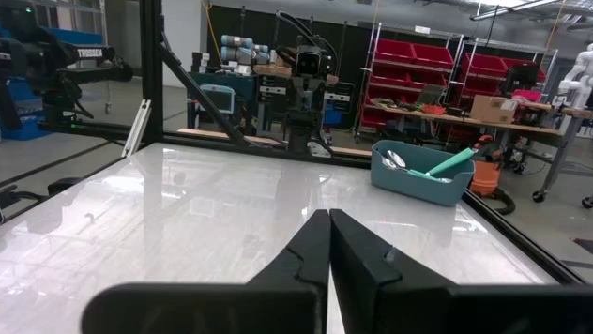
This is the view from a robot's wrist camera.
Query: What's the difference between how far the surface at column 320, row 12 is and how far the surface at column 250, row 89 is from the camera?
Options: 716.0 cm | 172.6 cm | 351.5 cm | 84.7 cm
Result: 172.6 cm
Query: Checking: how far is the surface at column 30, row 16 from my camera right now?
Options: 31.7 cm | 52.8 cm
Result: 52.8 cm
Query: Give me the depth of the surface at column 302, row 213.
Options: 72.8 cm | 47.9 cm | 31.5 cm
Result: 47.9 cm
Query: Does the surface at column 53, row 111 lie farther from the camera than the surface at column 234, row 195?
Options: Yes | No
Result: Yes
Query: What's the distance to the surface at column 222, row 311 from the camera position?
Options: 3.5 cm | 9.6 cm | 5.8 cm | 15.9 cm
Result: 3.5 cm
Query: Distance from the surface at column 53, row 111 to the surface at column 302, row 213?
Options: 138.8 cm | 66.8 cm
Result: 66.8 cm
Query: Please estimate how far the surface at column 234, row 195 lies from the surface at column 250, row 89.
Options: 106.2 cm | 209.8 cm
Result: 209.8 cm
